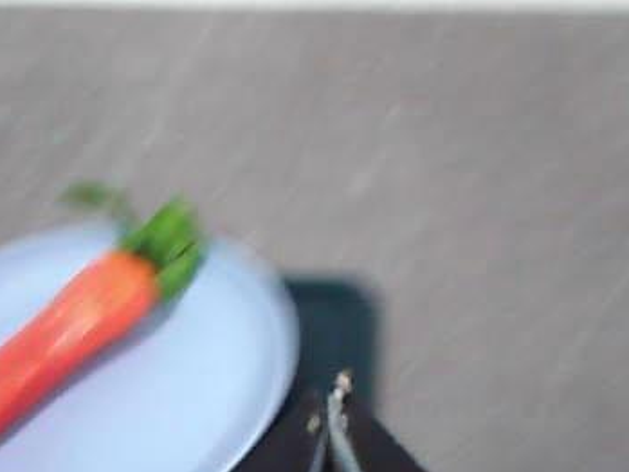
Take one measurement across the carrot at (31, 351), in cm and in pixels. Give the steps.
Real size ~ 2.9 cm
Opposite edges: (16, 333), (57, 384)
Apparent size = sqrt((57 - 16)**2 + (384 - 333)**2) = 65 px
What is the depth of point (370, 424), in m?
0.116
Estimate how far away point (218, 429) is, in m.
0.360
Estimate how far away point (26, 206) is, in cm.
51.5
